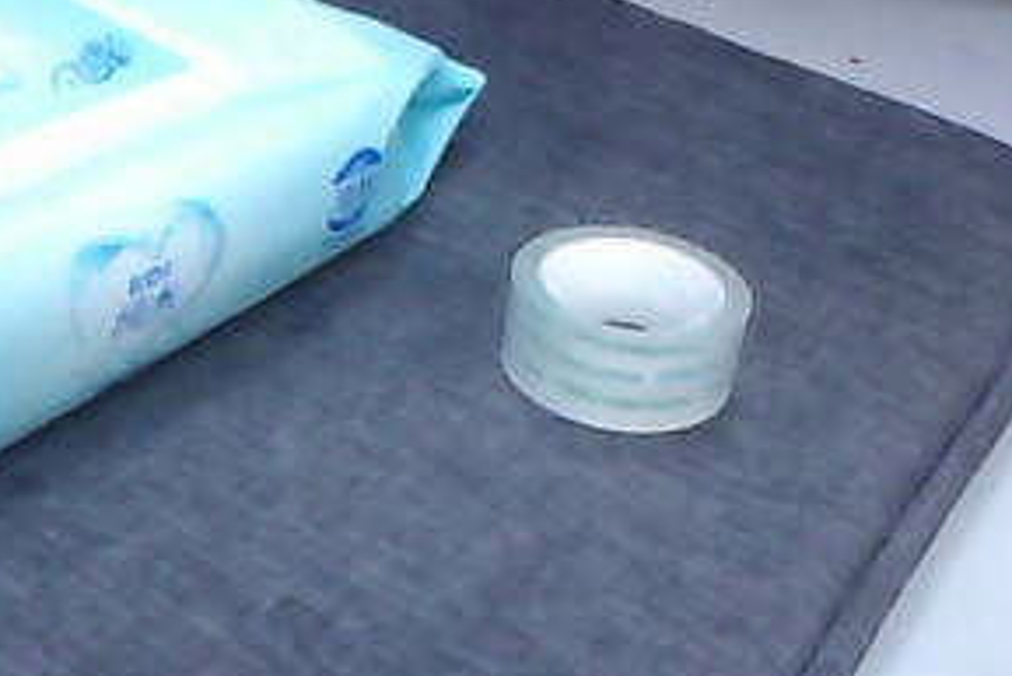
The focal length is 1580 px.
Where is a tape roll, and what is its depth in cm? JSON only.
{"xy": [628, 316], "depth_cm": 29.6}
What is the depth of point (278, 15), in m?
0.32
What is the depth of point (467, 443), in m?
0.28
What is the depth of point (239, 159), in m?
0.28
